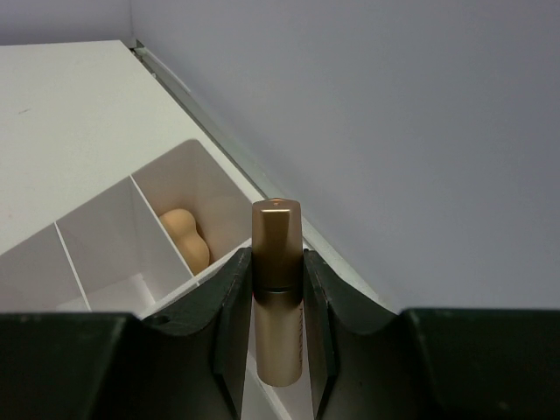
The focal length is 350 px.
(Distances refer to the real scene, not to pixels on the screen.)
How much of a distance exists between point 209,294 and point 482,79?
0.221m

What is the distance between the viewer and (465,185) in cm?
25.0

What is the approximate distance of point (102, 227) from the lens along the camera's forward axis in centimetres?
24.3

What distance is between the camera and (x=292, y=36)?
13.19 inches

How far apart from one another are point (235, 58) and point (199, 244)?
0.880 feet

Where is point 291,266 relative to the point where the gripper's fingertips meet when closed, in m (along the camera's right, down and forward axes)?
(0.006, 0.001, -0.019)

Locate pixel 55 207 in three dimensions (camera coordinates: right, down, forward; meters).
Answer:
(-0.218, -0.001, 0.336)

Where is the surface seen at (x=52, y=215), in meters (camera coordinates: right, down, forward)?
(-0.216, 0.007, 0.330)

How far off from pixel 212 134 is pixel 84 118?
0.544ft

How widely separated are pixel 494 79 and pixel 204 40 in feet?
1.240

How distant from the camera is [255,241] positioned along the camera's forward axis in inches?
5.18

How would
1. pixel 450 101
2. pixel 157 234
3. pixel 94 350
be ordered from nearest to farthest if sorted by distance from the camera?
1. pixel 94 350
2. pixel 157 234
3. pixel 450 101

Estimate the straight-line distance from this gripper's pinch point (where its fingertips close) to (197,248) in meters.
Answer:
0.126

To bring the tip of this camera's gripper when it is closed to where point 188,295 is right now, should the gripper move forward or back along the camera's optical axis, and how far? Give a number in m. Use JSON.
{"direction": "back", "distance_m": 0.055}

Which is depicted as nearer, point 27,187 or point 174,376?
point 174,376

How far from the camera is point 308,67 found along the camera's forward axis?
0.332 metres

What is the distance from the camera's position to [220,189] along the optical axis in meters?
0.234

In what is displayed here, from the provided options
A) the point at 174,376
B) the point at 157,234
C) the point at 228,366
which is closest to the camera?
the point at 174,376

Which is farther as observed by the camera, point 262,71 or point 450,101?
point 262,71

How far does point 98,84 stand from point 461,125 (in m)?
0.498

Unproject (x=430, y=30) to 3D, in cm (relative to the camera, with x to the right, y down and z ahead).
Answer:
(10.4, -12.2, 23.2)

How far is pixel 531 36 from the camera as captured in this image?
19.1 cm

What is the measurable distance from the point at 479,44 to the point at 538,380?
0.241m

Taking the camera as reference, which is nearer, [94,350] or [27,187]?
[94,350]

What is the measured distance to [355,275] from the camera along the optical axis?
1.237ft

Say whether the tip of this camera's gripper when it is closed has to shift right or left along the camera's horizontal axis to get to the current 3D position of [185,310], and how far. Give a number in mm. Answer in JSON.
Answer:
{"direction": "left", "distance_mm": 22}

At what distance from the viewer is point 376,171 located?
31.2 cm
